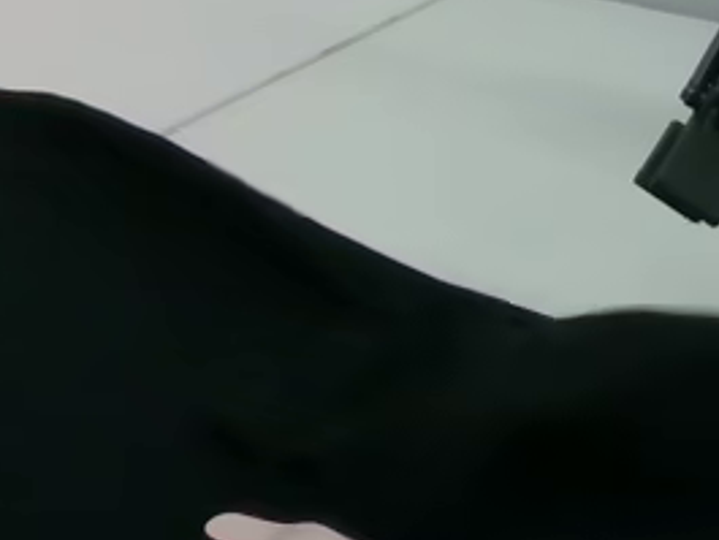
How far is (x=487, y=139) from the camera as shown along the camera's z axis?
0.654 metres

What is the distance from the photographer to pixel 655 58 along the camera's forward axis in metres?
0.764

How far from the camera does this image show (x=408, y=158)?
24.81 inches

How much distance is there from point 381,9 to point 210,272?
30.3 cm

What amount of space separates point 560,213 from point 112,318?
178 mm

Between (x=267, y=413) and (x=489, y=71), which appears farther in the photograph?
(x=489, y=71)

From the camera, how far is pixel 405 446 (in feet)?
1.434

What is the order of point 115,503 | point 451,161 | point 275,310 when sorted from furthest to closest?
point 451,161, point 275,310, point 115,503

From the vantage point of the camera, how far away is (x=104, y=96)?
664mm

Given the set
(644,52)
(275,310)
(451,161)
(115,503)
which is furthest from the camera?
(644,52)

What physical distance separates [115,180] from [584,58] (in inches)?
10.41

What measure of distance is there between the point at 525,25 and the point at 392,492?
1.385 feet

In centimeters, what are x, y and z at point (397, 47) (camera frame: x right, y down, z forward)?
(1.7, -10.1, 75.0)

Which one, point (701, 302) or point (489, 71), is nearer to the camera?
point (701, 302)

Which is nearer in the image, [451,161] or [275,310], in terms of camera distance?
[275,310]

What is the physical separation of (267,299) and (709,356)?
138 millimetres

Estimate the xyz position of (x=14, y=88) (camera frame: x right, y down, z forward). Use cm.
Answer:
(-13.2, -7.1, 66.1)

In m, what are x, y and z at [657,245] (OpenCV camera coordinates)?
(0.104, -0.009, 0.572)

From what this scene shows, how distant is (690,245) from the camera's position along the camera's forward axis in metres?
0.574

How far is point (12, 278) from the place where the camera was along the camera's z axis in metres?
0.516

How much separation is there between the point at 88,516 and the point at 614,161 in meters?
0.306

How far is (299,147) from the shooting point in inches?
24.96

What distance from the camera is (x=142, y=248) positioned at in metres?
0.538
